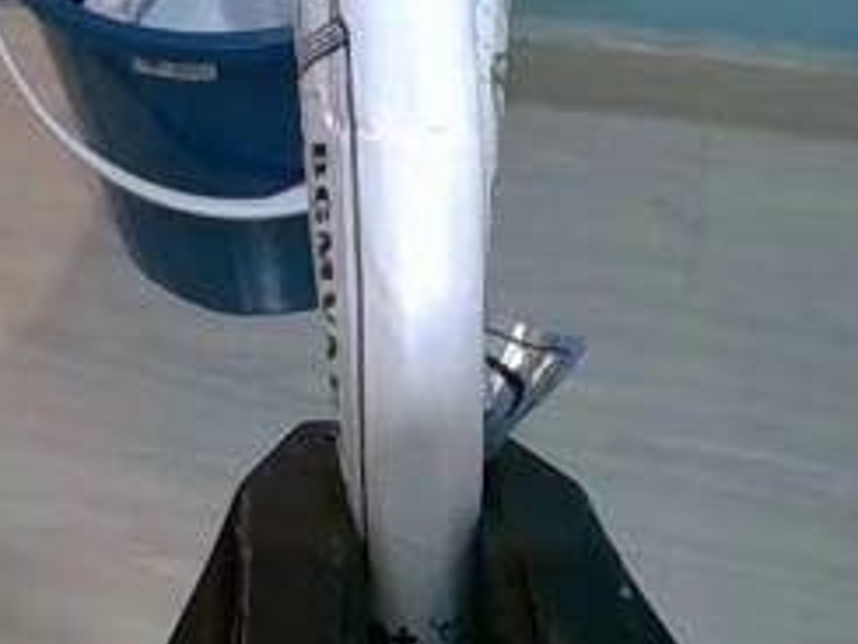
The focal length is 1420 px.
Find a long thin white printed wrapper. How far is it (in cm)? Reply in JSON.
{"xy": [386, 36], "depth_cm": 8.4}
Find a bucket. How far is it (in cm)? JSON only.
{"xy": [187, 117], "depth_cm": 74.6}
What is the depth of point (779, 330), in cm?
88.7
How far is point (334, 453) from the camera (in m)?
0.090
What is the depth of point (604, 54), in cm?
96.4
